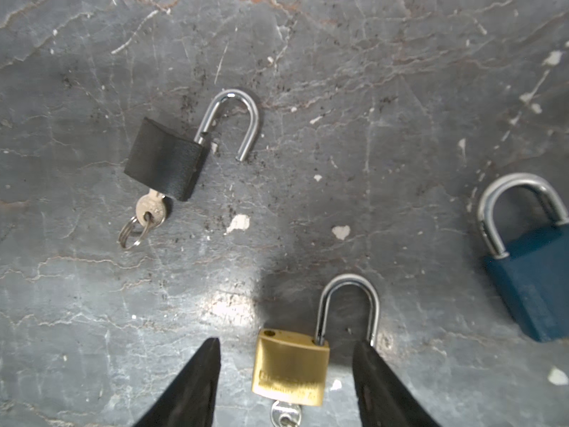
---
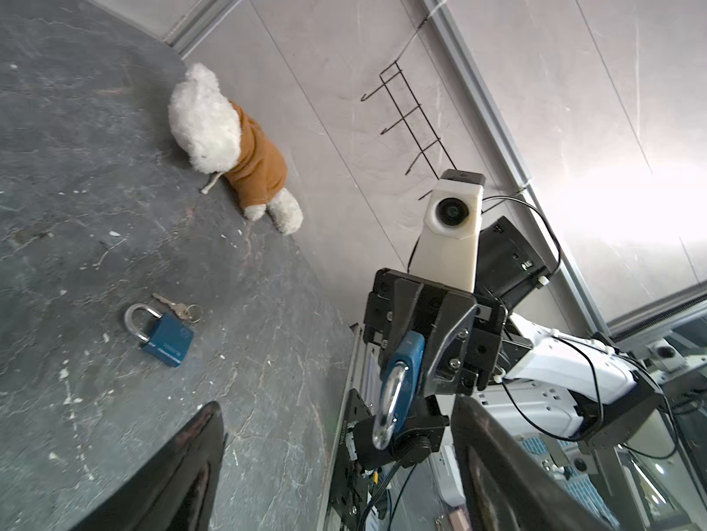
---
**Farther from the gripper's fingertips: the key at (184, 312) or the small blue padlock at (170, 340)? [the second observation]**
The key.

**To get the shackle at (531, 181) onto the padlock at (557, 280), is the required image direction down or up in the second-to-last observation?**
Down.

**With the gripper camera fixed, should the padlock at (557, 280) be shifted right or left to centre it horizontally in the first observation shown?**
Left.

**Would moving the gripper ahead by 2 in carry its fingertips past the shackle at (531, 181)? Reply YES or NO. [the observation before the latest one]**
YES.

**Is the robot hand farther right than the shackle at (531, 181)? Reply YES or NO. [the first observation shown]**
NO.

